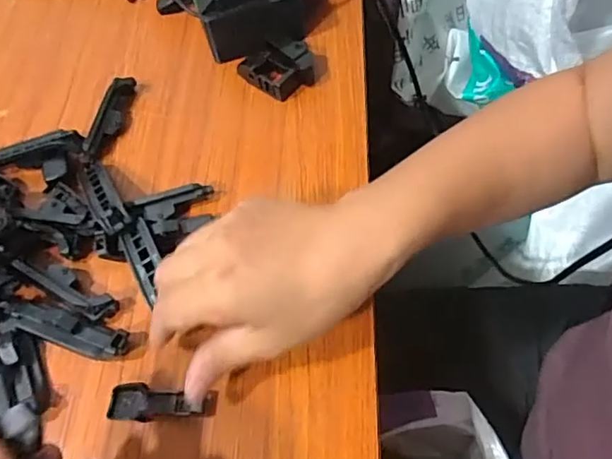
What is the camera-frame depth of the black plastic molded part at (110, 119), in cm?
39.6
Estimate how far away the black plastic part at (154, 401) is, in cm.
29.0
